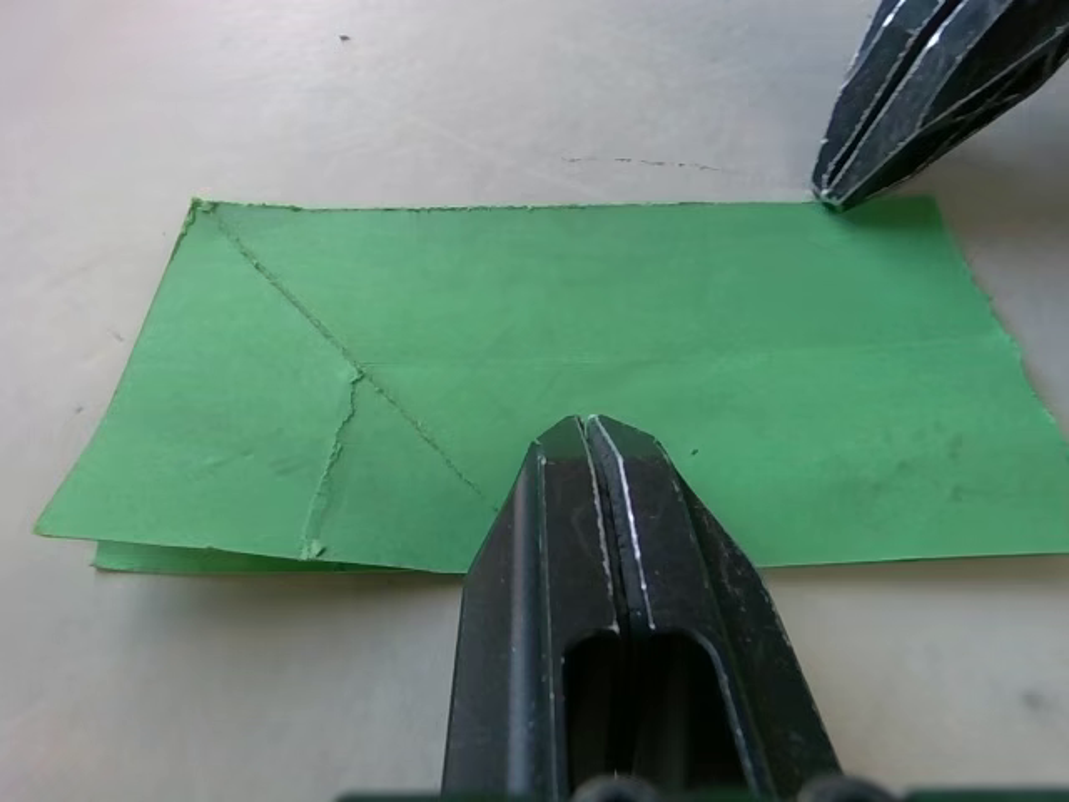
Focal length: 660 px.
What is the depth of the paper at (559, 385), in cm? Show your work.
Actual size ≈ 14.8 cm
Edge pixels: (118, 387), (1025, 383)
Size in the image = √((1025 - 118)² + (387 - 383)²) = 907 px
Distance from the camera = focal length × actual size / size in the image = 660 × 14.8 / 907 = 10.8 cm
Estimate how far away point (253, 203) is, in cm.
13.1
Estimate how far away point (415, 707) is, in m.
0.083
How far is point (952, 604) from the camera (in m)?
0.090
